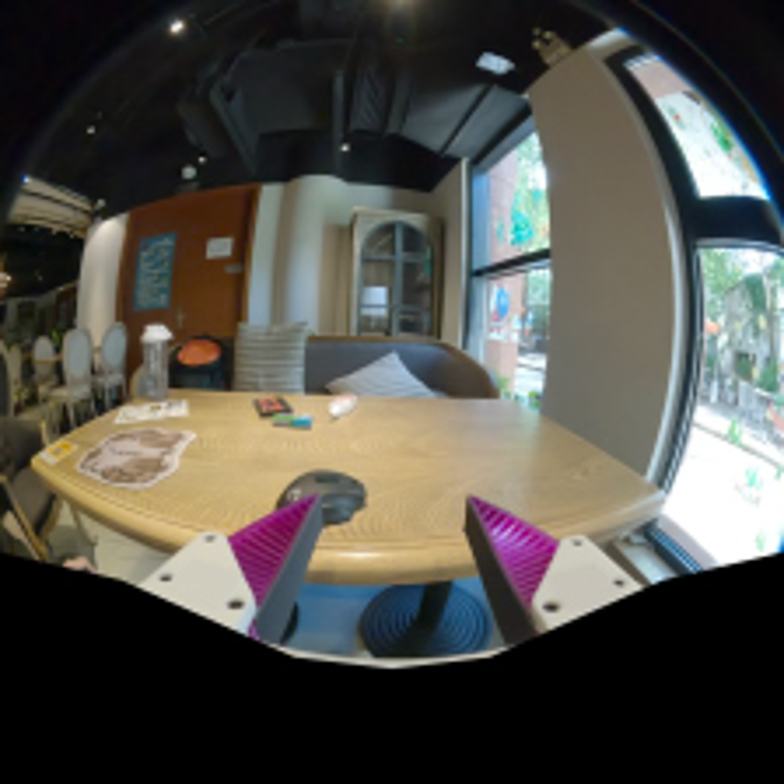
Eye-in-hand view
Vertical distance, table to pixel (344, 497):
24 millimeters
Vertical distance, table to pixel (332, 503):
22 millimeters
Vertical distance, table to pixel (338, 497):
26 millimeters
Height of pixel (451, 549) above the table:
0 millimeters
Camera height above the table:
226 millimeters
